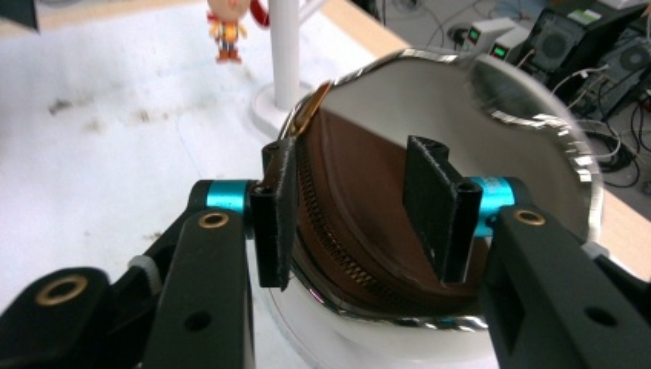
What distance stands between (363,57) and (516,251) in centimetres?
31.5

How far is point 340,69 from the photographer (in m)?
0.328

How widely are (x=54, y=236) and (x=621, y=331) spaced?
0.263 m

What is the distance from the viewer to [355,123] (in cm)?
16.6

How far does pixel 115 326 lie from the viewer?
2.12 inches

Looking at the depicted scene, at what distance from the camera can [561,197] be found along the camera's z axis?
114 mm

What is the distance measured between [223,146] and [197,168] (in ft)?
0.088

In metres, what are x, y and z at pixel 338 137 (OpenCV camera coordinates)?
(0.007, -0.023, 0.163)

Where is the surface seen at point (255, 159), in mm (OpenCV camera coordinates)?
(-52, -19, 251)

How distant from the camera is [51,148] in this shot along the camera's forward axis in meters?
0.249

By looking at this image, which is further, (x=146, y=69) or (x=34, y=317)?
(x=146, y=69)

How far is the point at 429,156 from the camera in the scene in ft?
0.326

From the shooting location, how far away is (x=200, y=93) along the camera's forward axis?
298mm

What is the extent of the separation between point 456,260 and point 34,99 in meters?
0.355

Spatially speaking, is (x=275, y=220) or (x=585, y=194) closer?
(x=275, y=220)

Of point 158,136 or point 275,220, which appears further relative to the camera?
point 158,136

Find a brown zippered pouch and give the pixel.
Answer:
(361, 208)

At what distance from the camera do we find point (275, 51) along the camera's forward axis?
0.764 ft
